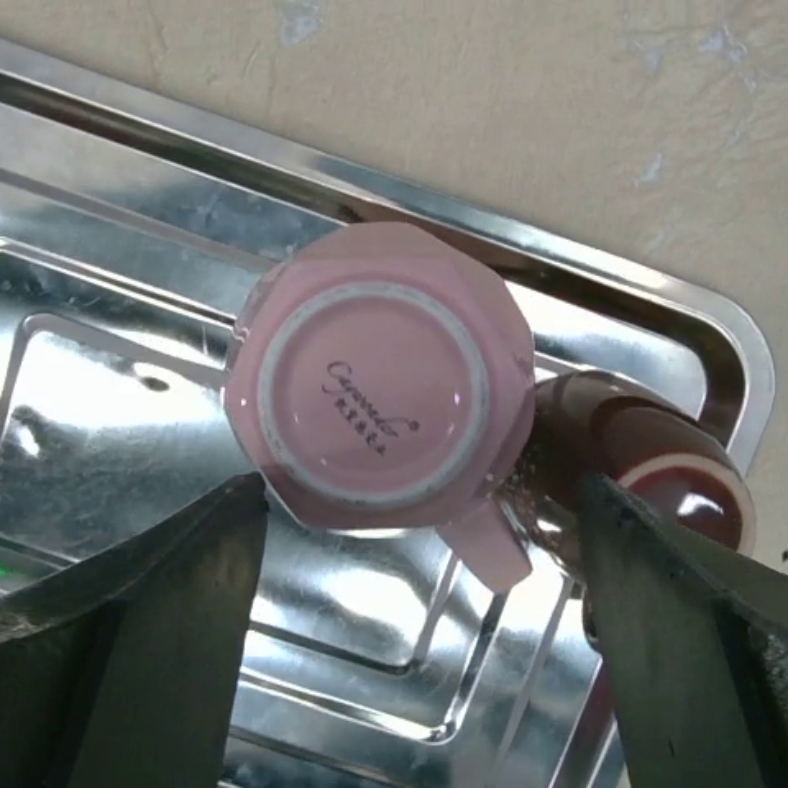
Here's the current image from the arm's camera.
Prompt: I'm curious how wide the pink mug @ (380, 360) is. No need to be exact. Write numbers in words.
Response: Seven centimetres

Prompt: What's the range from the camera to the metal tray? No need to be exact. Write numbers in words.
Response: Twenty-five centimetres

